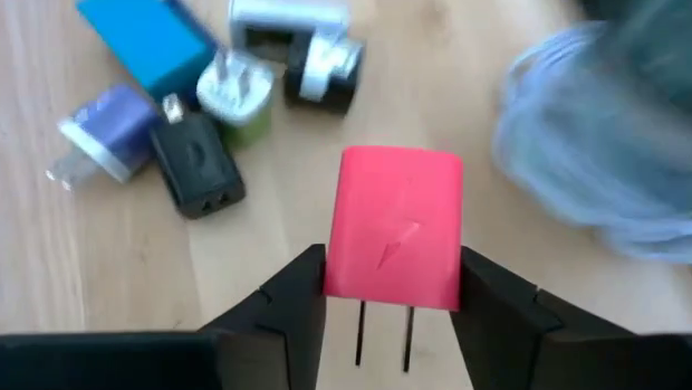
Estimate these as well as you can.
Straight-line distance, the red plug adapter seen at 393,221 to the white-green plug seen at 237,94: 115 mm.
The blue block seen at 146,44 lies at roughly 167 mm from the camera.
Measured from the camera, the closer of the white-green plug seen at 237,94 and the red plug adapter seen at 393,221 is the red plug adapter.
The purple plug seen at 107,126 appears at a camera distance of 154 mm.
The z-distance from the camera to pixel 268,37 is 187 mm.
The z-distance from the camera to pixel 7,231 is 162 mm.
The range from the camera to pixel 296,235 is 184 mm.
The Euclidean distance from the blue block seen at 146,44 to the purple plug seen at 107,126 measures 44 mm.
